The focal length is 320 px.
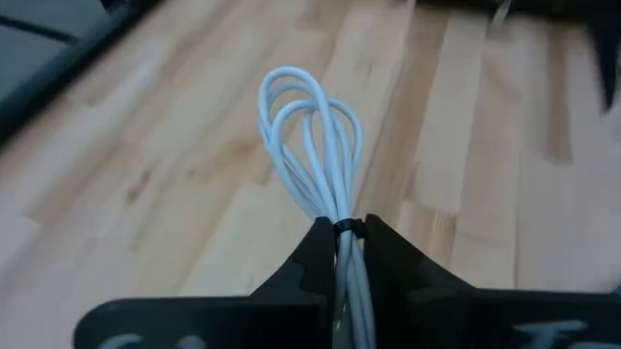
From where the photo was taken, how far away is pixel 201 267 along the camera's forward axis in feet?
0.779

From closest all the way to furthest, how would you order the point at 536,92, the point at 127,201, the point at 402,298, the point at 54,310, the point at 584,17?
the point at 402,298 < the point at 54,310 < the point at 127,201 < the point at 536,92 < the point at 584,17

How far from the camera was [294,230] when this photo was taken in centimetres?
25.0

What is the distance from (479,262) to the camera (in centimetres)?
23.0

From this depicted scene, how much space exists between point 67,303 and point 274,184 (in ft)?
0.572

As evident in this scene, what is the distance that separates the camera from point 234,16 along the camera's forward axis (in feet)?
1.350

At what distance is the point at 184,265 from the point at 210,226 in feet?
0.115

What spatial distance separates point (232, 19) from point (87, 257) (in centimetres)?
31.7

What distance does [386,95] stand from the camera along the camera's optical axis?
32.4 centimetres

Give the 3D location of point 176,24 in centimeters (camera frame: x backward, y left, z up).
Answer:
(-40.6, 17.1, 19.2)

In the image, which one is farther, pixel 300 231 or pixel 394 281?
pixel 300 231

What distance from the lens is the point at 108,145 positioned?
304 millimetres

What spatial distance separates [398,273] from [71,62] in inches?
16.71

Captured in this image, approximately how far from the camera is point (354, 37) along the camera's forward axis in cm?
37.7

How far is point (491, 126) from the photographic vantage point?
29.8 cm

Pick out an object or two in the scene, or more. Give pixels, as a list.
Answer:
- dark tie (347, 225)
- white USB-C cable (310, 145)

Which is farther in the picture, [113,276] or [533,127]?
[533,127]

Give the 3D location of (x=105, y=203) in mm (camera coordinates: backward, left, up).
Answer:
(-272, 175, -24)
